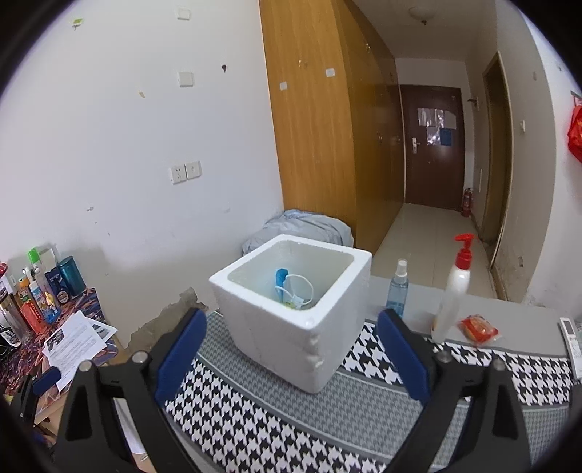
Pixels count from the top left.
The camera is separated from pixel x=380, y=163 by 1.81 m.
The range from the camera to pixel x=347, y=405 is 0.26 m.
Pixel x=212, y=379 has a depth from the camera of 0.32 m.
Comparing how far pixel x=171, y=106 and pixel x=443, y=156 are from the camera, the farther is pixel x=443, y=156.
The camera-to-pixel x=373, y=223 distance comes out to 1.82 m.
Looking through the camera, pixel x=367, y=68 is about 1.31 m away.
